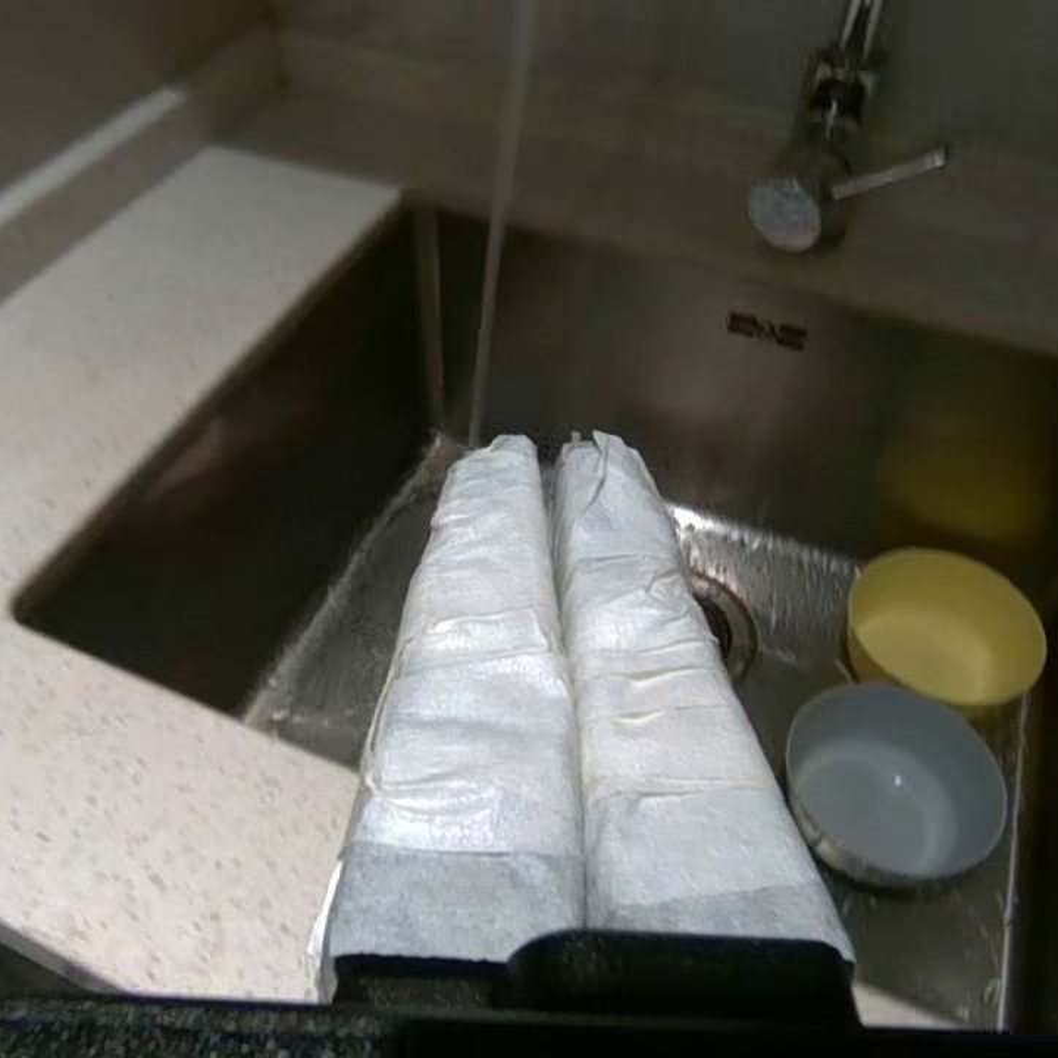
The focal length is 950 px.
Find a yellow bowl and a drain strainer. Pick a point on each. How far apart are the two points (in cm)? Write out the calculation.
Yellow bowl: at (945, 622), depth ≈ 64.3 cm
Drain strainer: at (742, 641), depth ≈ 66.2 cm
Gap in the image plane ≈ 13.5 cm
Depth gap = 66.2 − 64.3 = 1.9 cm
Straight-line distance = √(gap in the image plane² + depth gap²) = √(13.5² + 1.9²) = 13.6 cm
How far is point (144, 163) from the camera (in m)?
0.638
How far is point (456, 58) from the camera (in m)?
0.672
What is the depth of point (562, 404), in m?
0.716
